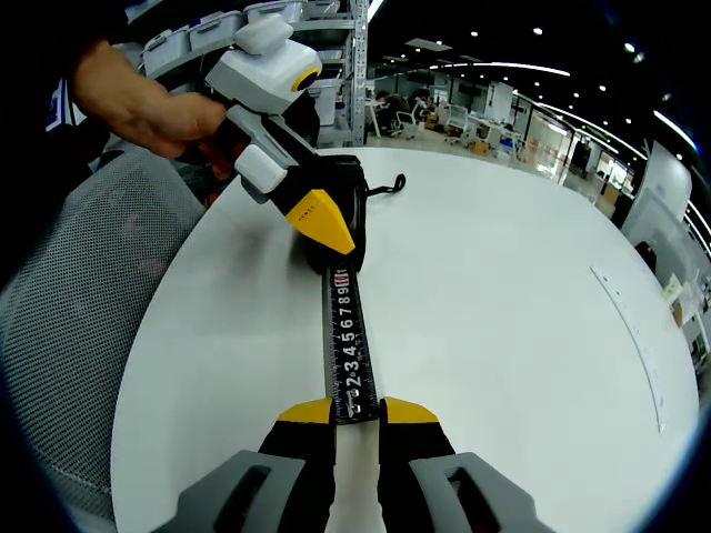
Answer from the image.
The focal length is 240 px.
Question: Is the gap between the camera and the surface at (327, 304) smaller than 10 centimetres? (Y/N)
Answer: N

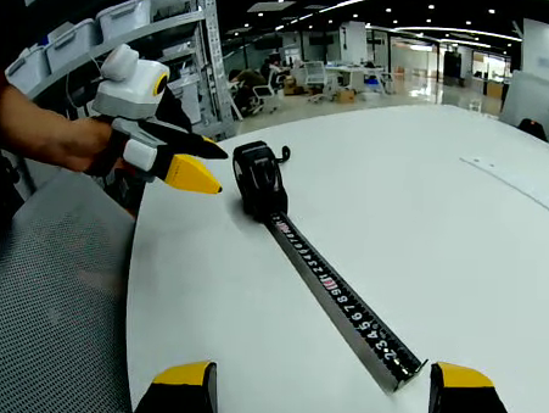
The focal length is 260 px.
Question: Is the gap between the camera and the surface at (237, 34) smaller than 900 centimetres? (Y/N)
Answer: Y

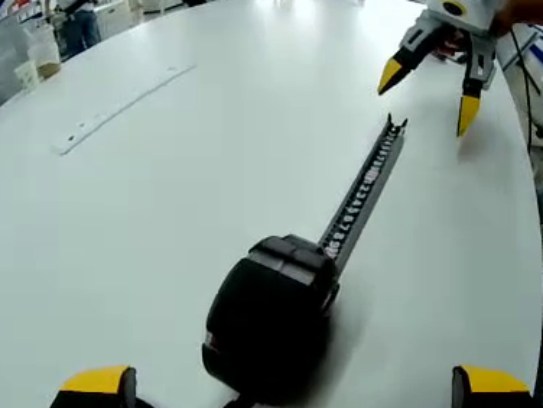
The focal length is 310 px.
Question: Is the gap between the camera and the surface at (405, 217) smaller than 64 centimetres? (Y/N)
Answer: Y

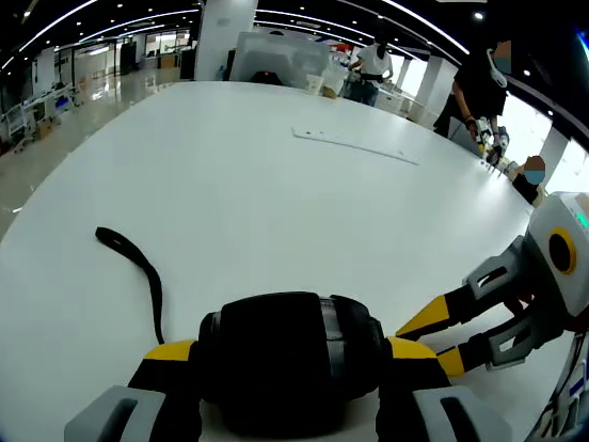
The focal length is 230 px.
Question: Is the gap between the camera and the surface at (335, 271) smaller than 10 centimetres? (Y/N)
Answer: N

